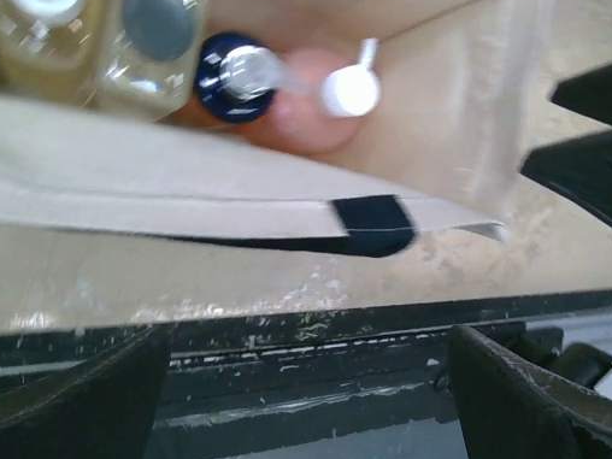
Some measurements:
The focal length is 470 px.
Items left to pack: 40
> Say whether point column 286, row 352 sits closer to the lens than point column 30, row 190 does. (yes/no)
No
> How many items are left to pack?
40 items
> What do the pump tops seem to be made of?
They seem to be made of plastic.
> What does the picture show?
A blurry view from above of an open, pale container holding several bottles, with dark gripper parts at the edges.
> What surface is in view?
It is a beige, slightly mottled surface with a dark edge.
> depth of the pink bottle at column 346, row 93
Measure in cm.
29.0 cm
